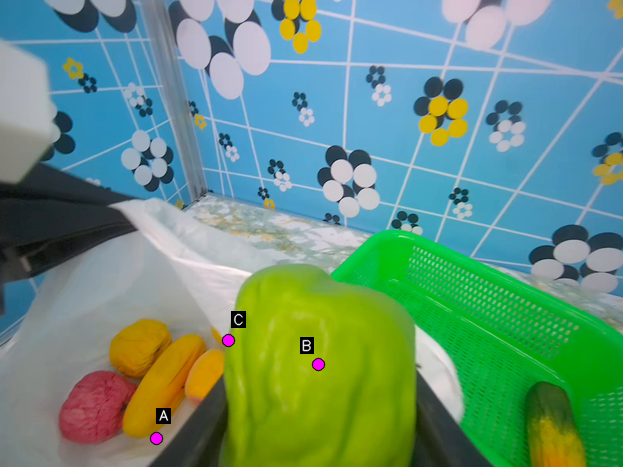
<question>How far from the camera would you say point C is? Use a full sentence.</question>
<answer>The range from the camera to point C is 8.1 cm.</answer>
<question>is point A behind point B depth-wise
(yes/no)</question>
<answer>yes</answer>
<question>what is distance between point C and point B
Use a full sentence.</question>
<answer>distance from point C to point B is roughly 3.0 cm</answer>
